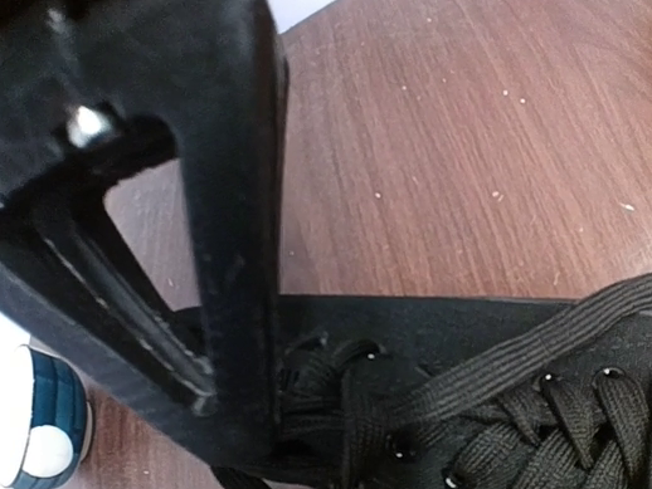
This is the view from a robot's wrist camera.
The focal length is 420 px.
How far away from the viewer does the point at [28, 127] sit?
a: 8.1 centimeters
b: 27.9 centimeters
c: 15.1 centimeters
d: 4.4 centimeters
d

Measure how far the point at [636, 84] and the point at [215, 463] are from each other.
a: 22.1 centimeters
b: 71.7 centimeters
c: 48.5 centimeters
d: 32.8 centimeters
a

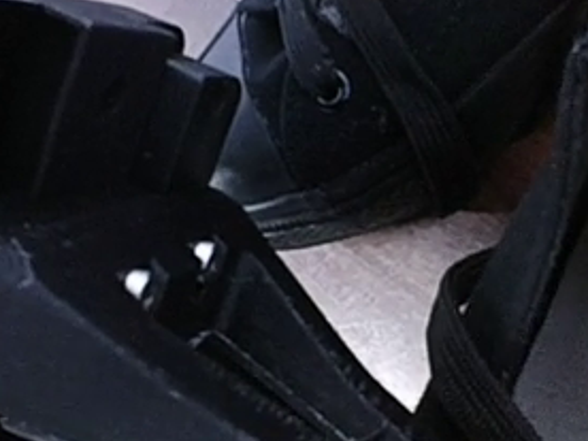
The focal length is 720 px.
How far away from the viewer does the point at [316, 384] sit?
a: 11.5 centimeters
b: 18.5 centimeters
a

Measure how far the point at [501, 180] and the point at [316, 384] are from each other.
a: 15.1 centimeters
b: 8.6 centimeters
b

